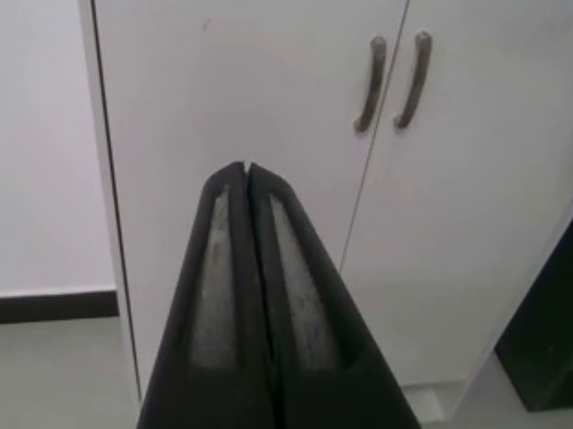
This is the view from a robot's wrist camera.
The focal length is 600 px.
Camera distance of the surface at (x=65, y=236)? Report lengths in m.
Answer:
0.943 m.
So how far away from us is the surface at (x=10, y=247) in this picture? Report lengths in m.
Answer:
0.933 m.
Less than 0.42 m between the lens and the surface at (x=264, y=116)? Reply YES or NO.
Answer:
NO.
Find the depth of the surface at (x=13, y=317). Report lengths in m.
Answer:
1.037 m.
Is the surface at (x=529, y=45) nearer than 0.34 m to the camera or not? Reply YES or NO.
Answer:
NO.
How much farther away does the surface at (x=91, y=347) sit than the surface at (x=146, y=194)? Report lengths in m.
Answer:
0.490 m.
Measure the surface at (x=264, y=116) to the surface at (x=10, y=247), straight line. Report lengths in m.
Answer:
0.607 m.
